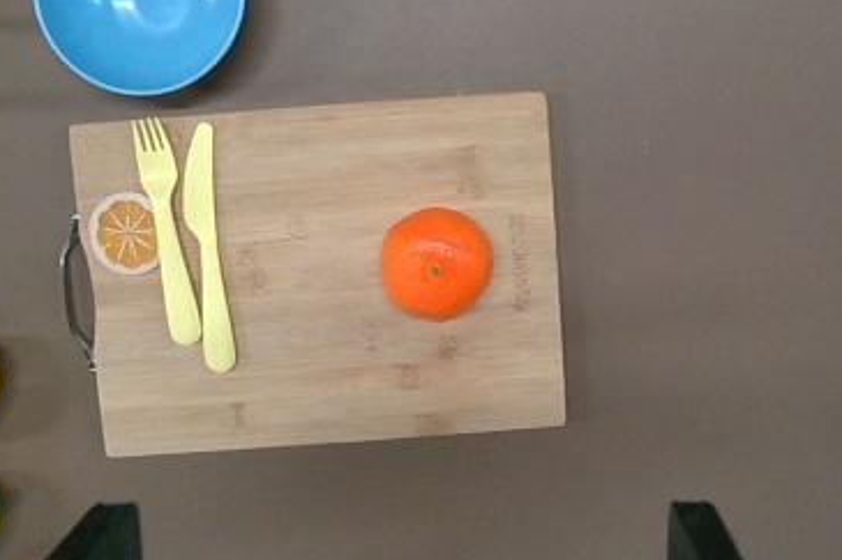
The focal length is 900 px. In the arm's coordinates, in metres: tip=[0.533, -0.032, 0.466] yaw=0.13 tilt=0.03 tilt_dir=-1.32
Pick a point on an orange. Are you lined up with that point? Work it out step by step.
Orange: at (439, 250)
Where the gripper would land: (447, 194)
Gap right in the picture ≈ -0.005 m
Gap up in the picture ≈ -0.028 m
Picture right, in the arm's axes = (cos(yaw), sin(yaw)) = (cos(0.13), sin(0.13)) = (0.992, 0.130)
Picture up, in the arm's axes = (-sin(yaw), cos(yaw)) = (-0.130, 0.992)
Move = gap right × picture right + gap up × picture up = -0.005 × (0.992, 0.130) + (-0.028) × (-0.130, 0.992) = (-0.001, -0.028) m
Target = tip + move = (0.533, -0.032) + (-0.001, -0.028) = (0.532, -0.060) m
Distance to move = √((-0.001)² + (-0.028)²) = 0.028 m
Lined up (within 0.02 m)? 0.028 ≥ 0.02, so no
